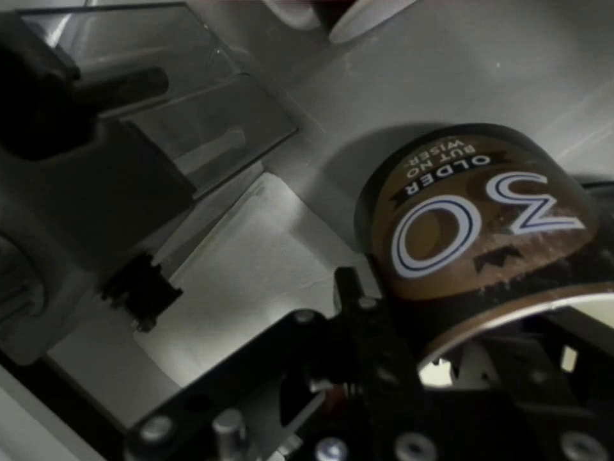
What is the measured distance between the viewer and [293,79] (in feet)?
0.725

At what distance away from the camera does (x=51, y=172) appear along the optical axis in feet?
0.394

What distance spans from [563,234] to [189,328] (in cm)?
25.6

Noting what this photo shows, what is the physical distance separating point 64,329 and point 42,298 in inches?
1.07

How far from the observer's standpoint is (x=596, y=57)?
0.175 m

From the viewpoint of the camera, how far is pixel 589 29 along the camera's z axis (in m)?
0.172

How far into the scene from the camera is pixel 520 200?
128 millimetres

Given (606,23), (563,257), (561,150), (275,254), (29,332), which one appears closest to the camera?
(563,257)

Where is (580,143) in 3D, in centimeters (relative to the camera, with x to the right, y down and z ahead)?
(11.6, -3.7, 19.0)

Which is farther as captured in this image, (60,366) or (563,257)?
(60,366)

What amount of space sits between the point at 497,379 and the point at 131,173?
0.384 feet

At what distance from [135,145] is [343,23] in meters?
0.078

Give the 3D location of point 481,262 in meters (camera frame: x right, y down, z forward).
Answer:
(0.046, 0.009, 0.118)

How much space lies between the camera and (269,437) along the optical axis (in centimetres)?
10.6

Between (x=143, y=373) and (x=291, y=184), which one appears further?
(x=143, y=373)

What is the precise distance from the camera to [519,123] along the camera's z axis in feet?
0.638

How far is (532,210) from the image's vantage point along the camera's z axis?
0.124m

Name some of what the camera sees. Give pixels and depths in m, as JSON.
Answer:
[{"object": "black mug", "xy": [497, 234], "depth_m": 0.122}]
